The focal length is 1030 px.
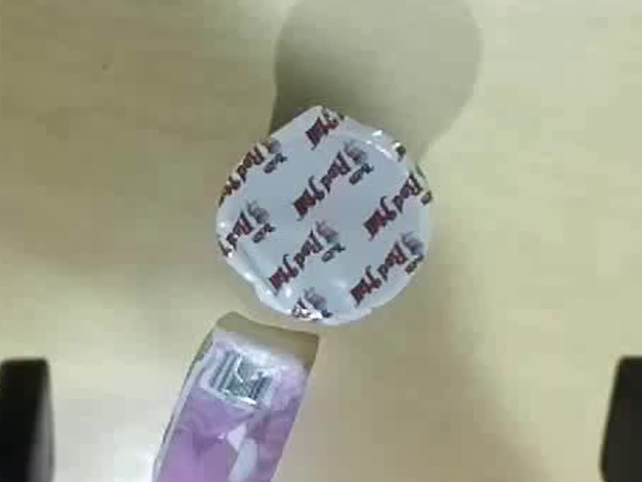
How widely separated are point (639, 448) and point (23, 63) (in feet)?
1.49

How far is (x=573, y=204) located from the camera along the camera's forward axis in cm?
56.2

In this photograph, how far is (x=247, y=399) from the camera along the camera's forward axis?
572mm

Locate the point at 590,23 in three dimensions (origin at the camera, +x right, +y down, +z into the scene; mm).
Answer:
(127, -105, 537)

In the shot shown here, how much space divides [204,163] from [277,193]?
95 millimetres

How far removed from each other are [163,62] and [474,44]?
15.7 cm

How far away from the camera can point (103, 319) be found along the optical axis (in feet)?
1.92

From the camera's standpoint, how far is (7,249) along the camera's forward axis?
22.64 inches

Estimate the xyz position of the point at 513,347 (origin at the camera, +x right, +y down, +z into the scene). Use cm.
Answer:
(10.2, 5.9, 58.5)

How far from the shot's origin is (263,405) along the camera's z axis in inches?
22.52

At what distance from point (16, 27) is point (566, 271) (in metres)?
0.32

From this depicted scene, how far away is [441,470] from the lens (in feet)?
1.99

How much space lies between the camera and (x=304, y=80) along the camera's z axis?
1.793 ft

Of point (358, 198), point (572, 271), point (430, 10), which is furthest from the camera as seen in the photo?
point (572, 271)

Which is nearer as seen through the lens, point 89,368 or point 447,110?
point 447,110

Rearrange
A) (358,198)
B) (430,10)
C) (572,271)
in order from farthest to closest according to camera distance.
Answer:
(572,271) > (430,10) > (358,198)

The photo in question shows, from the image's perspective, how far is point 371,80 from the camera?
1.791 feet

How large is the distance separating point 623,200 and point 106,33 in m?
0.28

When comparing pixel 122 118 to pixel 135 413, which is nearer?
pixel 122 118

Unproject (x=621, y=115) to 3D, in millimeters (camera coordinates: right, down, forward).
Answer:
(145, -61, 549)

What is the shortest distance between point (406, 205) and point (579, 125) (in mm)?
123

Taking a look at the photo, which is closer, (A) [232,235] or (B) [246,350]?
(A) [232,235]

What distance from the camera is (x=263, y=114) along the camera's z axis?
0.55 m
